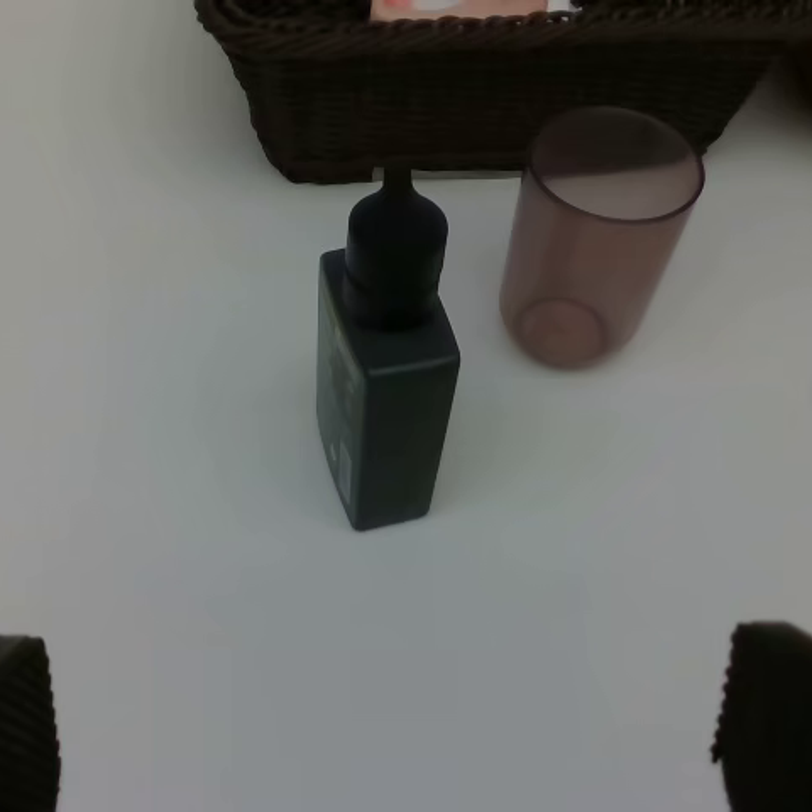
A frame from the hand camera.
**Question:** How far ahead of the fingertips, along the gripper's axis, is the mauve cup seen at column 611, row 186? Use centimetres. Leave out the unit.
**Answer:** 31.3

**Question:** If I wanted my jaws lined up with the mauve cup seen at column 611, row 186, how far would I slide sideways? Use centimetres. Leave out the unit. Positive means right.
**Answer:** +10.0

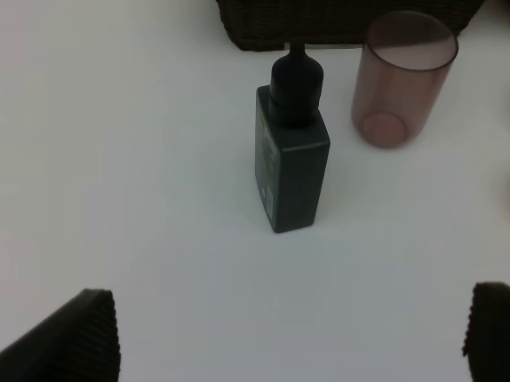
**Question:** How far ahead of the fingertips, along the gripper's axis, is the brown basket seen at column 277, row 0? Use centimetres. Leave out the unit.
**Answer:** 38.5

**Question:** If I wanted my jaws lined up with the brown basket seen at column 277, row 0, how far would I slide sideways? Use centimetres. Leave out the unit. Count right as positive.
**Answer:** -0.1

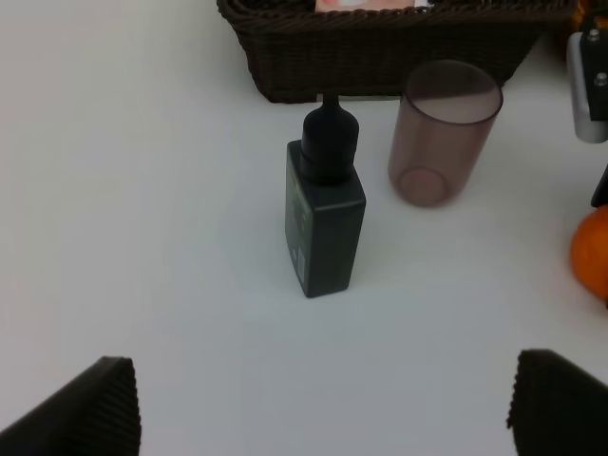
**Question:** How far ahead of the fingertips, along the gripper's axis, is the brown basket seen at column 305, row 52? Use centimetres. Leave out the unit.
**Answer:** 38.7

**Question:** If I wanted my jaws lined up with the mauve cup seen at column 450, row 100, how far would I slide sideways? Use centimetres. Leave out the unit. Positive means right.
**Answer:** +10.0

